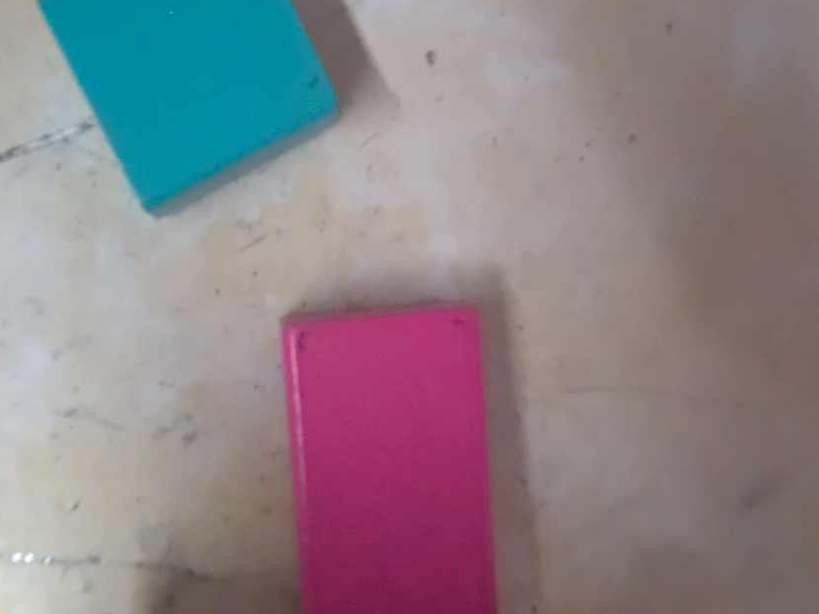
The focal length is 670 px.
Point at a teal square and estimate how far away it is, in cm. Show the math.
Location: (187, 54)
Edges: (93, 110), (295, 9)
Size in the image = sqrt((295 - 93)^2 + (110 - 9)^2) = 226 px
Actual size: about 3.0 cm
Distance from the camera = focal length * actual size / size in the image = 670 * 3.0 / 226 = 8.9 cm
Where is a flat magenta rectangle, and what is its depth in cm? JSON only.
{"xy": [394, 531], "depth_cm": 9.5}
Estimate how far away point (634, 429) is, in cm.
11.5
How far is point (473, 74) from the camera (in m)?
0.11
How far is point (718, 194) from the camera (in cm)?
11.6
